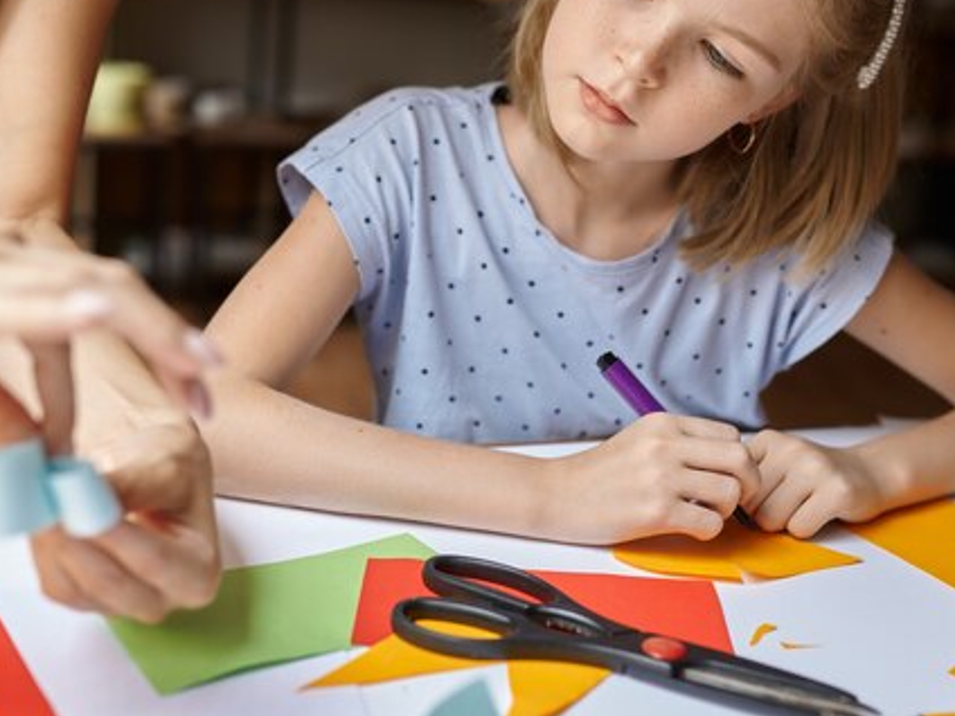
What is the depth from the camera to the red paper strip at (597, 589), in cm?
81.9
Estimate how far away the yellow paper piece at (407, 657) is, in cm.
72.6
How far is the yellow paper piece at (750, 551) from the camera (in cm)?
90.7
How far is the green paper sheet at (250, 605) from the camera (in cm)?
74.6
